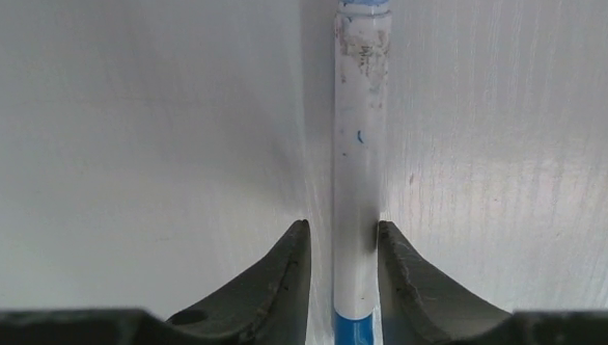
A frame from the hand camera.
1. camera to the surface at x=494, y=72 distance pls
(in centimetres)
12.6
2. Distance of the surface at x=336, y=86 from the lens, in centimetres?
12.5
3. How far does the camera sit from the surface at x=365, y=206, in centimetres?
13.8
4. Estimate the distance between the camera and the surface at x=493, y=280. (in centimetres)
16.8
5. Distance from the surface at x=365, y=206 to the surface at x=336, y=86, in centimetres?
3.8
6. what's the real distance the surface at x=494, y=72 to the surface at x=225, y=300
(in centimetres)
9.8
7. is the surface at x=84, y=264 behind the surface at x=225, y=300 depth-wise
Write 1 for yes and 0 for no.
1
